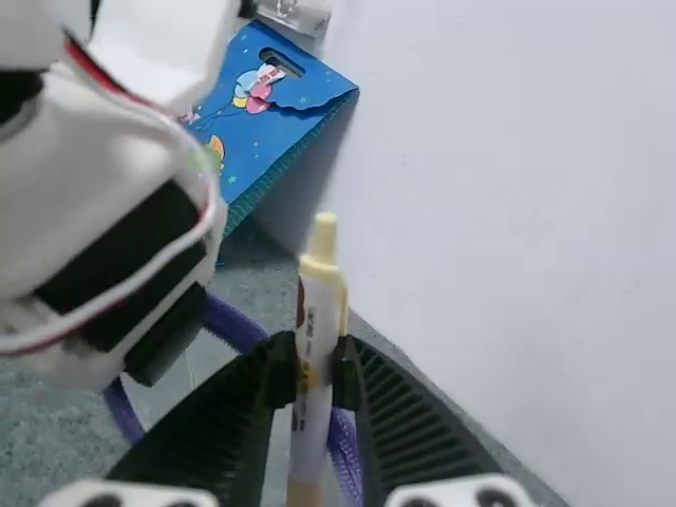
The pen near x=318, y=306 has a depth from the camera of 123mm.
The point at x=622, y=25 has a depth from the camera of 348mm.
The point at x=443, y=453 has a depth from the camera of 86mm.
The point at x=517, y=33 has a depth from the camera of 399mm.
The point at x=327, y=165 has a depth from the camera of 554mm.
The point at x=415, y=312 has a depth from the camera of 489mm.
